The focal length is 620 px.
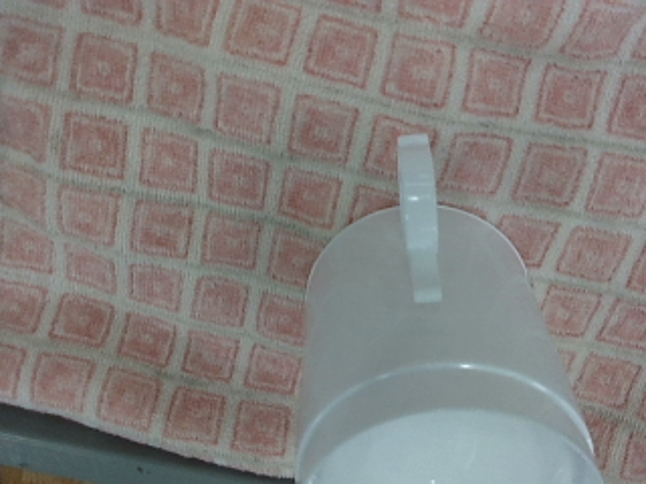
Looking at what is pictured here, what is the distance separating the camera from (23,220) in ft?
0.647

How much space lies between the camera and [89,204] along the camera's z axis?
0.628 ft

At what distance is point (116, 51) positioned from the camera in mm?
179

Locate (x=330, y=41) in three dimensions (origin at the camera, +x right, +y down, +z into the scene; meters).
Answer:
(-0.001, -0.055, 0.170)

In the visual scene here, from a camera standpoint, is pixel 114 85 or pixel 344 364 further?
pixel 114 85

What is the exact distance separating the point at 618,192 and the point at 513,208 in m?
0.030

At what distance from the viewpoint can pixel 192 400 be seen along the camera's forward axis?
21.0cm

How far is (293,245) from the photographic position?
194 millimetres

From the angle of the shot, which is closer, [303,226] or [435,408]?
[435,408]

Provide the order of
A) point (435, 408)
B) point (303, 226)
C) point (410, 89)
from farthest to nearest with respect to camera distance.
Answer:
1. point (303, 226)
2. point (410, 89)
3. point (435, 408)

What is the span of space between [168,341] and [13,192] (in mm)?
69

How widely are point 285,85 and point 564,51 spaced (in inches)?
2.98

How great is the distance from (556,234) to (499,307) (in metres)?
0.051

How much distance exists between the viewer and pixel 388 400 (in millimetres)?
124

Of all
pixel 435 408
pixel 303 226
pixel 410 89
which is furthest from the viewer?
pixel 303 226

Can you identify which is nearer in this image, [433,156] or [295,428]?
[433,156]

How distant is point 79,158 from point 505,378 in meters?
0.137

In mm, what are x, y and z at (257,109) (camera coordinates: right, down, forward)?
(-22, -37, 175)

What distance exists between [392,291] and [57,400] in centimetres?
12.5

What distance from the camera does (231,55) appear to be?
171mm

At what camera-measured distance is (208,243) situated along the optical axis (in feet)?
0.647

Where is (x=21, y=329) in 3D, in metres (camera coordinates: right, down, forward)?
(-0.103, 0.029, 0.206)

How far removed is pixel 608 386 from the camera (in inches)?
8.26
